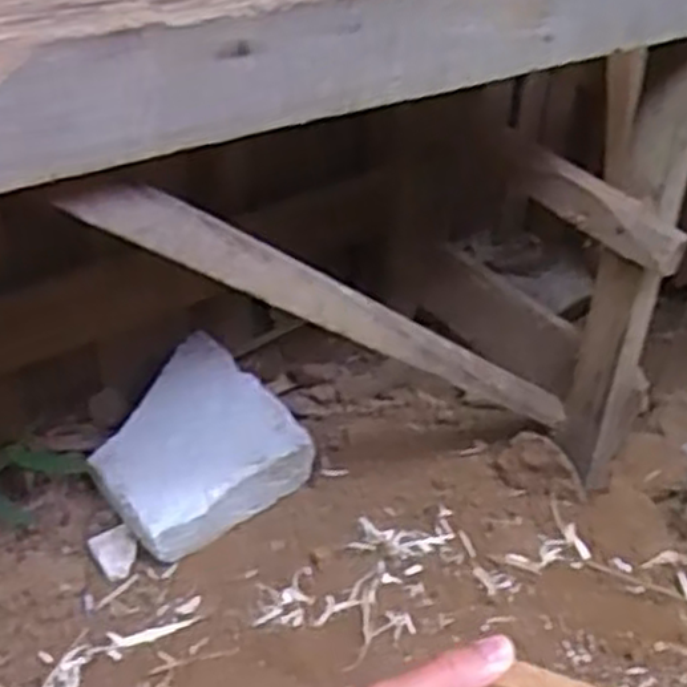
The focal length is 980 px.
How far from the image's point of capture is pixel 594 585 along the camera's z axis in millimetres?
959

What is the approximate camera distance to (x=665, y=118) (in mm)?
853

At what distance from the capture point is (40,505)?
3.353ft

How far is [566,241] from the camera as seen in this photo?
1.403 metres

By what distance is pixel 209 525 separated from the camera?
3.297ft

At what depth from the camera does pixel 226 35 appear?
0.506 m

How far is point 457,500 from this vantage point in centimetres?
105.3

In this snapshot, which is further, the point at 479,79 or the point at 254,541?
the point at 254,541

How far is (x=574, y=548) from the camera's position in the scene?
996 millimetres

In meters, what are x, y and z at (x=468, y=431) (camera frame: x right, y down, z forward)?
(0.148, 0.104, 1.151)

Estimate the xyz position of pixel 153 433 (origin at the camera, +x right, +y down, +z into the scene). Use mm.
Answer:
(-201, 96, 1044)

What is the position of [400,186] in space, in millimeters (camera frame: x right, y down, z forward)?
(69, -188, 1164)

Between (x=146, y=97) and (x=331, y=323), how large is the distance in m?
0.279

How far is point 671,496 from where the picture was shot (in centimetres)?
107.3

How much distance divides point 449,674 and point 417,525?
63.7cm

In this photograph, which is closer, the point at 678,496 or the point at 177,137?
the point at 177,137

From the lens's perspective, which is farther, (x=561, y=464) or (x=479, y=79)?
(x=561, y=464)

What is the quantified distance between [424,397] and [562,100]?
1.393 ft

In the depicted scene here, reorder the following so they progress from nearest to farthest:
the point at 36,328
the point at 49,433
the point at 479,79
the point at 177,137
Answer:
1. the point at 177,137
2. the point at 479,79
3. the point at 36,328
4. the point at 49,433

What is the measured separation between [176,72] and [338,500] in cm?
65.2

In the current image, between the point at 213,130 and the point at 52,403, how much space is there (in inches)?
25.69

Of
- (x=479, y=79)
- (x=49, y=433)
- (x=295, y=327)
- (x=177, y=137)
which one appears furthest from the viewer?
(x=295, y=327)

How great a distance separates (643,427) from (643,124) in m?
0.431
